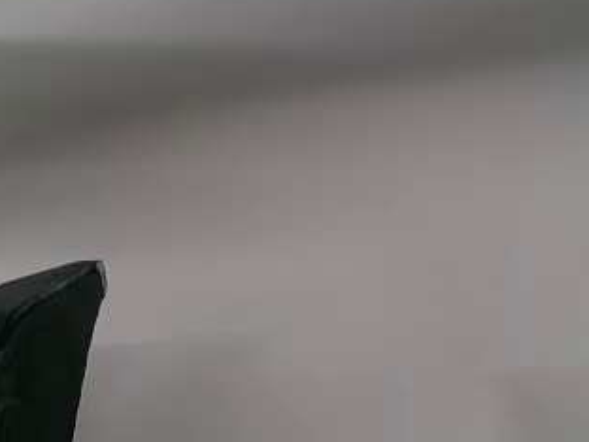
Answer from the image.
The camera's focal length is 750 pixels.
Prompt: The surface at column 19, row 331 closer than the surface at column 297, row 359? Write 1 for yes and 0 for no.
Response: 1

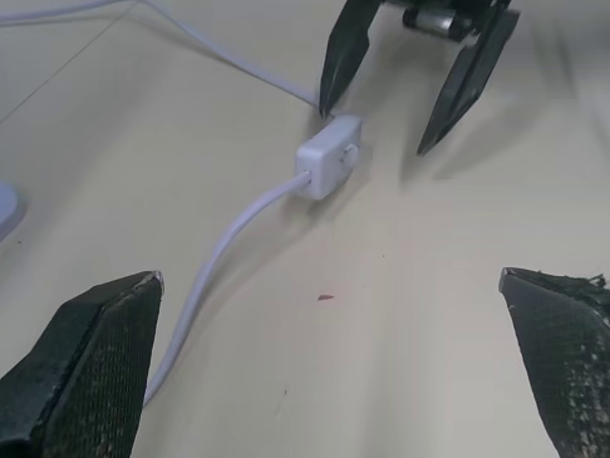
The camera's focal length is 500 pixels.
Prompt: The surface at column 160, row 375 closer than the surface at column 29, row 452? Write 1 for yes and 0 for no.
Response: 0

